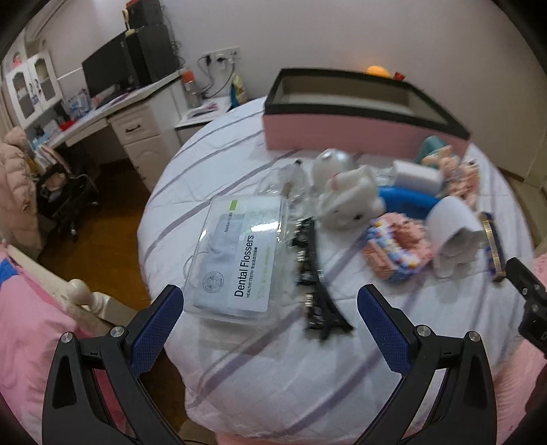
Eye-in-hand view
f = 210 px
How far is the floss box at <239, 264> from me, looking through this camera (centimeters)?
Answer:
Approximately 12.5 cm.
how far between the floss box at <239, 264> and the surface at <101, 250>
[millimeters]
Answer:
Approximately 1506 mm.
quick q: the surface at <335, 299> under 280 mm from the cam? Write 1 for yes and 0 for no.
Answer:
1
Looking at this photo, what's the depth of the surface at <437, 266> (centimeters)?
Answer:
Approximately 12.4 cm.
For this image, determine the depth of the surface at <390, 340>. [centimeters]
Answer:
Approximately 6.8 cm.
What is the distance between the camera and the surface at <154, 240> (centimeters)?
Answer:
Approximately 17.6 cm.
